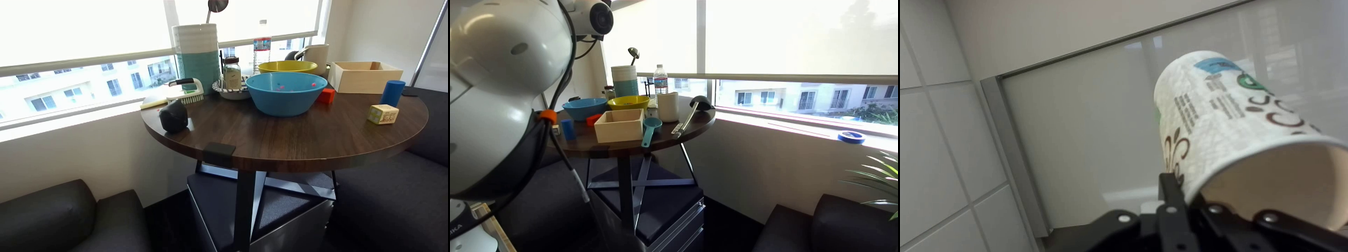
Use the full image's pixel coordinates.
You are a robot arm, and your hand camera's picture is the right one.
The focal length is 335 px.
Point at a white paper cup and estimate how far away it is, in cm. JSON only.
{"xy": [1224, 115], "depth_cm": 14.7}
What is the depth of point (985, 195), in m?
1.48
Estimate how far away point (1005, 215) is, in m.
1.58
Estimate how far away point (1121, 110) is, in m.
1.48
